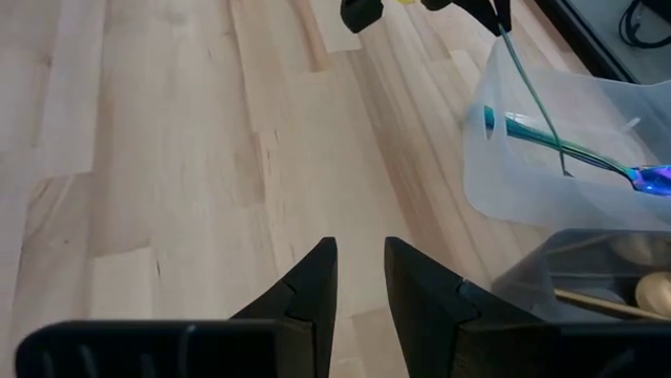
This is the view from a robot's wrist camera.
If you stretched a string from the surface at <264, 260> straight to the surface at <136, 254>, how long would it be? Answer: Roughly 0.097 m in a straight line.
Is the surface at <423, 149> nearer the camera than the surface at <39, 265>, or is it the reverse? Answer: The surface at <39, 265> is closer to the camera.
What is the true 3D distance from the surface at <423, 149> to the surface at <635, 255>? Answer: roughly 0.184 m
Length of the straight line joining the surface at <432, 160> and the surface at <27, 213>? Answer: Roughly 0.341 m.
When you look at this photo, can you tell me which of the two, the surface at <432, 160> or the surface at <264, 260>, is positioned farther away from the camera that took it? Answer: I think the surface at <432, 160>.
